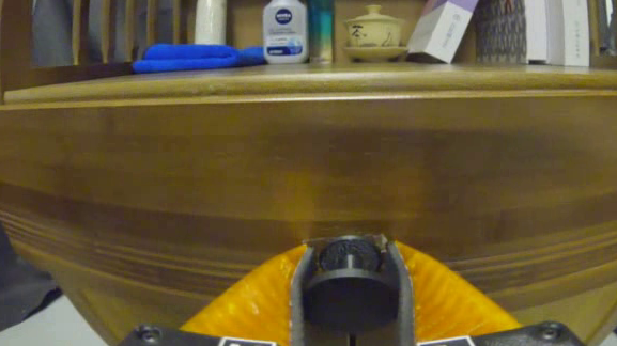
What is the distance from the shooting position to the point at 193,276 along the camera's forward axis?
0.648ft

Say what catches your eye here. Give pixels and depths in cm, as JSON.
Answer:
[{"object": "drawer knob", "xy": [348, 282], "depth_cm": 12.1}]

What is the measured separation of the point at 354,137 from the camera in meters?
0.16

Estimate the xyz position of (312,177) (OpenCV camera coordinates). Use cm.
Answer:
(0.2, 0.3, 16.8)

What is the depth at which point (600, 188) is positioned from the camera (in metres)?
0.15

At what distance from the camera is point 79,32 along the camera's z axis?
10.26 inches

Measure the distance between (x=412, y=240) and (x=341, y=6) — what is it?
42.2 centimetres

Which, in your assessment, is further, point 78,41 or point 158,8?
point 158,8

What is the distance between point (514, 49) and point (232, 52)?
1.081ft

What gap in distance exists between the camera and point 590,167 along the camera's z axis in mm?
149

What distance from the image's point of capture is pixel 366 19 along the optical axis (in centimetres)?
37.6

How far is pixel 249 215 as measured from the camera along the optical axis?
18.0 cm

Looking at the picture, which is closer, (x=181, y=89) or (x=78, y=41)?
(x=181, y=89)

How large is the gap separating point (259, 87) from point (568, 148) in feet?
0.55

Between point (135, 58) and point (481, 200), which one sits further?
point (135, 58)

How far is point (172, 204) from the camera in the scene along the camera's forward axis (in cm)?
18.4

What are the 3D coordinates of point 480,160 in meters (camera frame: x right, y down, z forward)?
(0.085, -0.005, 0.156)

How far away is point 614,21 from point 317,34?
38.7 cm
